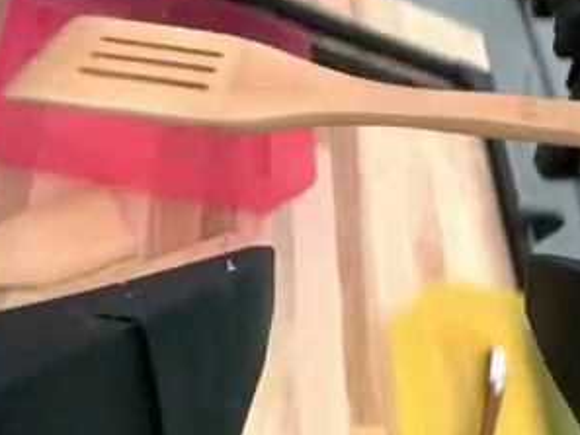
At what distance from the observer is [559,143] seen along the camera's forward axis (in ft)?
0.746

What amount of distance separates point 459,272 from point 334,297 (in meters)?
0.163

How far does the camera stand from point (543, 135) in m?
0.227

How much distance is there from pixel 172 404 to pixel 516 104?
19.8 centimetres

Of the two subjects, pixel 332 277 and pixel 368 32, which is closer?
pixel 332 277

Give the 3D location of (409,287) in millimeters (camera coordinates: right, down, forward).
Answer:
(117, 68, 618)

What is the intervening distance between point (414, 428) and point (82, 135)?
358mm

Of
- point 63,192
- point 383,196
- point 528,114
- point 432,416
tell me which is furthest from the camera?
point 383,196

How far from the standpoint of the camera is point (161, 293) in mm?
76

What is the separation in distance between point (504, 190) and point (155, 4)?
1.447ft

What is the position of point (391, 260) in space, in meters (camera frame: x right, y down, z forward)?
(0.101, 0.042, 0.623)

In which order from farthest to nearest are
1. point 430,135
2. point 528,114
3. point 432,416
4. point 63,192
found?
point 430,135, point 432,416, point 63,192, point 528,114

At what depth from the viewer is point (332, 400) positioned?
1.727ft

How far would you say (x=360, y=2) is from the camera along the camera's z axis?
0.786 meters

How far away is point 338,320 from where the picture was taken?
56.4 cm

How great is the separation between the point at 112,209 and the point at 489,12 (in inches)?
104.24

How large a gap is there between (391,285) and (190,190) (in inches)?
8.43

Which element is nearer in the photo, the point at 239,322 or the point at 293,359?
the point at 239,322

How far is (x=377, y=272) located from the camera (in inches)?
23.98

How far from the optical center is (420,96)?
0.236 metres

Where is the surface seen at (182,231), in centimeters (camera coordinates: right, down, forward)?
(-8.7, 1.0, 53.4)

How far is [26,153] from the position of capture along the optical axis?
0.481 meters

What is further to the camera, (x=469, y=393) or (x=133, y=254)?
(x=469, y=393)
